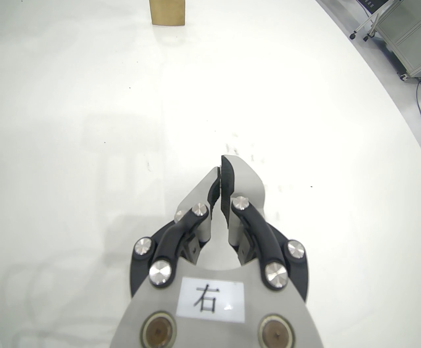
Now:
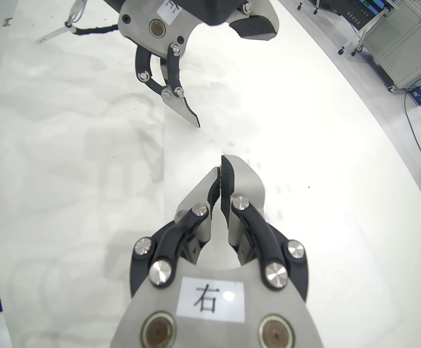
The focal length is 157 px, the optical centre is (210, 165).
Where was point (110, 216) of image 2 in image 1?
[106, 212]
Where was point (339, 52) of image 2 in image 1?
[351, 37]
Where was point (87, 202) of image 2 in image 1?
[82, 196]
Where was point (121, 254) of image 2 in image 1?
[119, 252]
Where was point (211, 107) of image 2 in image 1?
[216, 92]
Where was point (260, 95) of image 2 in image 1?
[270, 79]
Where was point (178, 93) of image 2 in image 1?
moved
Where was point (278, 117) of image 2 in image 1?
[290, 103]
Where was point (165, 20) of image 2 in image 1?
out of view
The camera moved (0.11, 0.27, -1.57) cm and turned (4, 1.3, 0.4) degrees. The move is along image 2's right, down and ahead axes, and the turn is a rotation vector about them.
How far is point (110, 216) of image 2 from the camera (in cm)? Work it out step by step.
Same point in image 1: (106, 212)
Lens distortion: too large to triangulate
Estimated depth ≈ 14.5 cm
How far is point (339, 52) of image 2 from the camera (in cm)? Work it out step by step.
Same point in image 1: (351, 37)
Lens distortion: too large to triangulate
Estimated depth ≈ 188.2 cm
